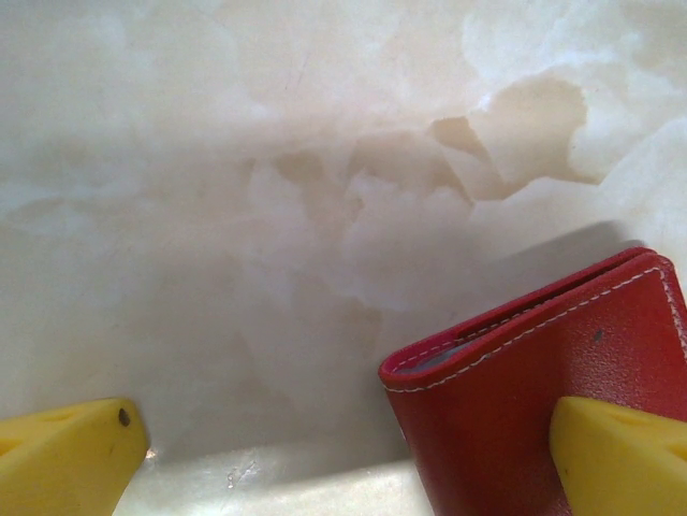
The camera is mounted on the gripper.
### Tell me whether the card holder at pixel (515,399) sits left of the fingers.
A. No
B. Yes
A

